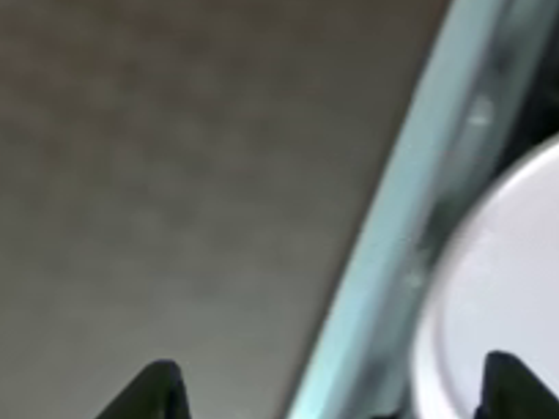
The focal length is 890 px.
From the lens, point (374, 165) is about 270 mm away.
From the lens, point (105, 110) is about 300 mm away.
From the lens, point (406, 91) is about 266 mm away.
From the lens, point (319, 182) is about 276 mm away.
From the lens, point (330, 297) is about 275 mm away.
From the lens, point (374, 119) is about 270 mm away.
